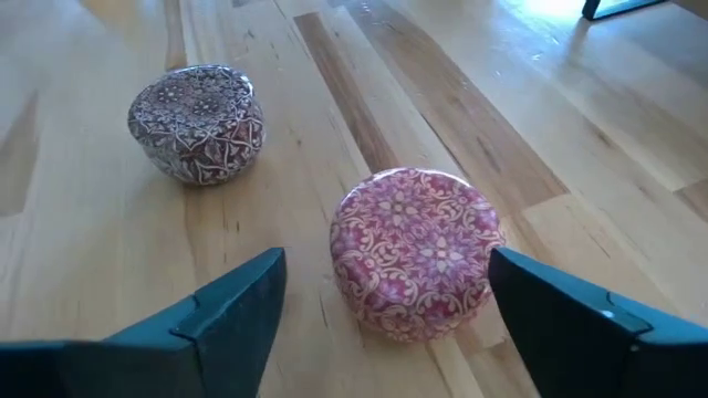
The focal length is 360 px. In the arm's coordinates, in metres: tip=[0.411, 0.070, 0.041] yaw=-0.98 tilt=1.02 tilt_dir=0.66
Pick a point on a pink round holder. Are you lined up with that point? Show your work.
Pink round holder: pixel (414, 232)
Spot straight below the gripper: (397, 279)
Error right in the picture ≈ 0.008 m
Error up in the picture ≈ 0.017 m
Picture right, in the arm's axes = (cos(yaw), sin(yaw)) = (cos(-0.98), sin(-0.98)) = (0.557, -0.830)
Picture up, in the arm's axes = (-sin(yaw), cos(yaw)) = (0.830, 0.557)
Move = error right · picture right + error up · picture up = 0.008 · (0.557, -0.830) + 0.017 · (0.830, 0.557) = (0.019, 0.003) m
Goal = tip + move = (0.411, 0.070) + (0.019, 0.003) = (0.430, 0.073) m
Length of the move = √(0.019² + 0.003²) = 0.019 m
Lined up (within 0.02 m)? 0.019 < 0.02, so yes
